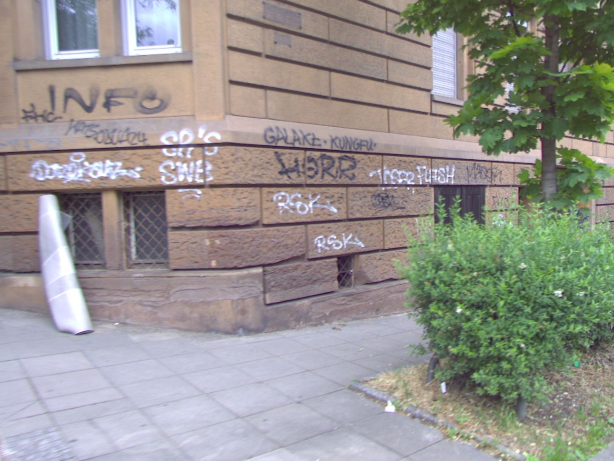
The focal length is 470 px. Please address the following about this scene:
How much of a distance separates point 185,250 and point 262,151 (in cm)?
138

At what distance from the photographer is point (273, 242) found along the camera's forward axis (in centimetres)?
555

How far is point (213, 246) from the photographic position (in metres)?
5.25

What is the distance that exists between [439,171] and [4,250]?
6.04 meters

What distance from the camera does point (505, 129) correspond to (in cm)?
426

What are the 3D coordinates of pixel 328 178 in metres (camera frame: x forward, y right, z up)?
(6.04, 0.28, 0.65)

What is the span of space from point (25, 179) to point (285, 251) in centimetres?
305

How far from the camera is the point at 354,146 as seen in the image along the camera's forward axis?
6.28m

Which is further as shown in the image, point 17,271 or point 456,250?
point 17,271

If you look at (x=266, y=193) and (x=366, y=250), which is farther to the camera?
(x=366, y=250)

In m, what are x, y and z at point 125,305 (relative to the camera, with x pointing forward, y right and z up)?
(5.40, -2.05, -0.82)

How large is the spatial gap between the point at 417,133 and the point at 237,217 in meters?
3.48

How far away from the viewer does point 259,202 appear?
5406mm

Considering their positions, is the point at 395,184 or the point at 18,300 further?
the point at 395,184

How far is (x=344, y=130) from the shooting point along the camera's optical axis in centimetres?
629

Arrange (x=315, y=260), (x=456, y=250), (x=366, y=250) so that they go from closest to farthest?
(x=456, y=250) → (x=315, y=260) → (x=366, y=250)

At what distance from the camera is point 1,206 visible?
550cm

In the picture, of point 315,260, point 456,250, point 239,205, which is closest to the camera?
point 456,250

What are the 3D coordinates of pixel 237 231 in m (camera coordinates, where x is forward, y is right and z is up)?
(5.23, -0.76, -0.01)

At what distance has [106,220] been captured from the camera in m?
5.44

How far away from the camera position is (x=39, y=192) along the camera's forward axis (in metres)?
5.43

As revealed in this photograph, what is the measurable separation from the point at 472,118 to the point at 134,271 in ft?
12.8

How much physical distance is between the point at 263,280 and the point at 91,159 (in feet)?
7.61
